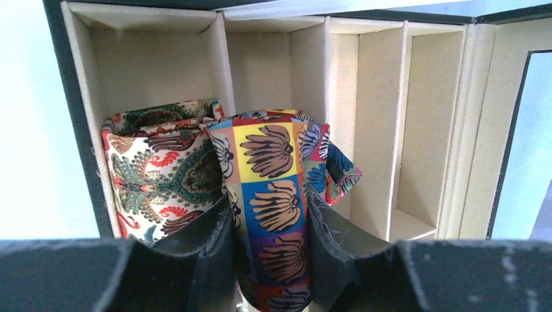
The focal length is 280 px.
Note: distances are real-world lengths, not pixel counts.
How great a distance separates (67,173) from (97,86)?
59 millimetres

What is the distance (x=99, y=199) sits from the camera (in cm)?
12.4

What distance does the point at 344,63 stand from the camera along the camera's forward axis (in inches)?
8.50

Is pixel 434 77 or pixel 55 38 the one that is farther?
pixel 434 77

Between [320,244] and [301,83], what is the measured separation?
0.444 ft

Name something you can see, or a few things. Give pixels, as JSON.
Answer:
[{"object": "paisley tie coil", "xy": [159, 168]}]

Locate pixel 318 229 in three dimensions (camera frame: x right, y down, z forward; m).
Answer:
(0.013, 0.023, 0.089)

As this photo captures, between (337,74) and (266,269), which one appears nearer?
(266,269)

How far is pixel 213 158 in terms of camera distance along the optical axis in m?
0.130

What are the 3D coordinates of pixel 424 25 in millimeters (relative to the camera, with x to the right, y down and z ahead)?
(96, -86, 181)

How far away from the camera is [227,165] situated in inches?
3.95

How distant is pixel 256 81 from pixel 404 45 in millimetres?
99

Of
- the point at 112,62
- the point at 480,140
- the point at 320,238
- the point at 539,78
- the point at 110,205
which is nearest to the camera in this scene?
the point at 320,238

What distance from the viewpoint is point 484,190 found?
23.6 cm

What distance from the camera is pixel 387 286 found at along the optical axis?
0.100ft

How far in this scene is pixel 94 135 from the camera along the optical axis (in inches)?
4.62

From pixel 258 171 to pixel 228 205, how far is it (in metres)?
0.020

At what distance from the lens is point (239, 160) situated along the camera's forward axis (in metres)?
0.097
